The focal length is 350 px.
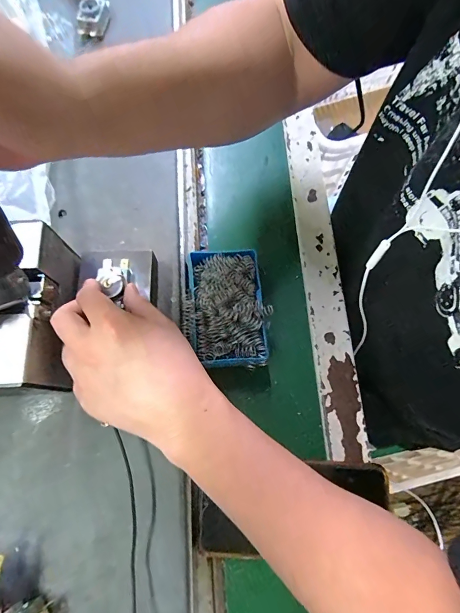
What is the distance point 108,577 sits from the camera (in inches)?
10.62

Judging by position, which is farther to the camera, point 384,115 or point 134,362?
point 384,115

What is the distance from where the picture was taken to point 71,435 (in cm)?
30.1

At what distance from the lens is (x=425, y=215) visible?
0.894 ft

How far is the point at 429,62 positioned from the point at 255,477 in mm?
297

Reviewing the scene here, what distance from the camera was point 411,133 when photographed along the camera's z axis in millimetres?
277

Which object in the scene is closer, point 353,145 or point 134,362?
point 134,362

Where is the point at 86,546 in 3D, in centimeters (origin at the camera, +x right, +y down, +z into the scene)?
(-11.3, 18.9, 27.7)

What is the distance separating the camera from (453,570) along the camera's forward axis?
0.199 meters

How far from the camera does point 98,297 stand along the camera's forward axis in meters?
0.260

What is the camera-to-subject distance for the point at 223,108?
0.259m

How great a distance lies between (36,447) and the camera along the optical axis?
299mm

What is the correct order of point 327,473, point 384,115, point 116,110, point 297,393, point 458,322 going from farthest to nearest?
point 297,393 → point 327,473 → point 384,115 → point 458,322 → point 116,110

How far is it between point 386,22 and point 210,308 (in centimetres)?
25.0

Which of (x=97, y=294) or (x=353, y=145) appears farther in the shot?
(x=353, y=145)

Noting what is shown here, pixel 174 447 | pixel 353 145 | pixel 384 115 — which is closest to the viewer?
pixel 174 447

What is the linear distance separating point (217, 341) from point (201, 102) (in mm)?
192

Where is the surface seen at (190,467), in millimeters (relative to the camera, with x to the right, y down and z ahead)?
(-25, 102, 222)

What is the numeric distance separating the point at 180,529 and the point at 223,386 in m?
0.124

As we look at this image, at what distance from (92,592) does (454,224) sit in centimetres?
38.8

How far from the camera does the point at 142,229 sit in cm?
35.8

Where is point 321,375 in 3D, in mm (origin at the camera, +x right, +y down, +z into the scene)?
(91, 68, 348)

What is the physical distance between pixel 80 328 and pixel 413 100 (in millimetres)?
295
